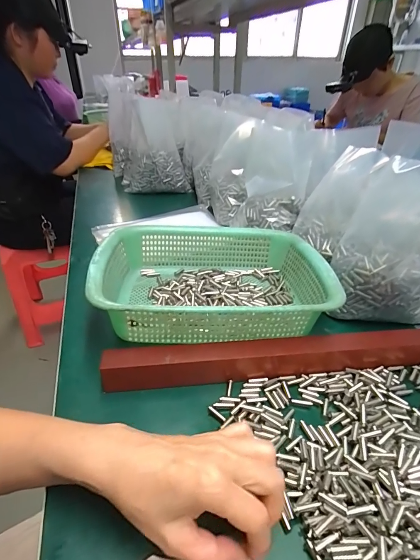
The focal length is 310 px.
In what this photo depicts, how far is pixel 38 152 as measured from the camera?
984mm

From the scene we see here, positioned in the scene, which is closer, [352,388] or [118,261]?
[352,388]

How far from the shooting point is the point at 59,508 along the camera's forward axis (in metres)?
0.24

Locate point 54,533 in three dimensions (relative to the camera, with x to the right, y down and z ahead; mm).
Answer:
(-113, 184, 225)

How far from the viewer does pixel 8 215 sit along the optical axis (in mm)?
1069

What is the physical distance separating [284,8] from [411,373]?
48.97 inches

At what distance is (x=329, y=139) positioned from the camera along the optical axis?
20.59 inches

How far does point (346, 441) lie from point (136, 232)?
387mm

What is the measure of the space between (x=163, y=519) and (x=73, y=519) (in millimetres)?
91

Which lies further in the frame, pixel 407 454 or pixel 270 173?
pixel 270 173

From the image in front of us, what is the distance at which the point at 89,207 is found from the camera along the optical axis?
0.77m

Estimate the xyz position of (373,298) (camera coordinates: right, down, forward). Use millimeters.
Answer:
(207, 23, 393)

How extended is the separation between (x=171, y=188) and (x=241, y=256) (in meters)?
0.42

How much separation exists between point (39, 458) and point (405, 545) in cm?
26.2

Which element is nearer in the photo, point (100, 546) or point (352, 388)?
point (100, 546)

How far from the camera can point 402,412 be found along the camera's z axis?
0.31 m

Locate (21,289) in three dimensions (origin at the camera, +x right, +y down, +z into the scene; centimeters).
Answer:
(-78.6, 3.9, 130.1)

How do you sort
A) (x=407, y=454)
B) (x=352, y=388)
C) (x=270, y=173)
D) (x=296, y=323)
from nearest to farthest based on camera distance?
(x=407, y=454) → (x=352, y=388) → (x=296, y=323) → (x=270, y=173)

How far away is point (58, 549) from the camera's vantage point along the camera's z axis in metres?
0.22

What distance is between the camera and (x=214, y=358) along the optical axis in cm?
32.4

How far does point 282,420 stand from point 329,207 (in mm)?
327

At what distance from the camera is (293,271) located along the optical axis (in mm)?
487

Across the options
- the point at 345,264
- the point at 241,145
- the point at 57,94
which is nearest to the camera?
the point at 345,264
